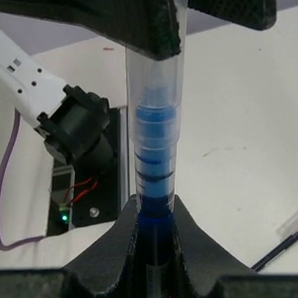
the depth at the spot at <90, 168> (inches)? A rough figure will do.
22 inches.

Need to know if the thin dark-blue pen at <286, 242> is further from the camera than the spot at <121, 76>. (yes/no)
No.

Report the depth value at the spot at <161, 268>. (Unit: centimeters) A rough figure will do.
11 centimeters.

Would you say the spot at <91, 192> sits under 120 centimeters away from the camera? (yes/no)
Yes.

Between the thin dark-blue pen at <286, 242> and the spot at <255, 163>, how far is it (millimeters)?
118 millimeters.

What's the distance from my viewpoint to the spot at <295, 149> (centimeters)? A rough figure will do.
52 centimeters.

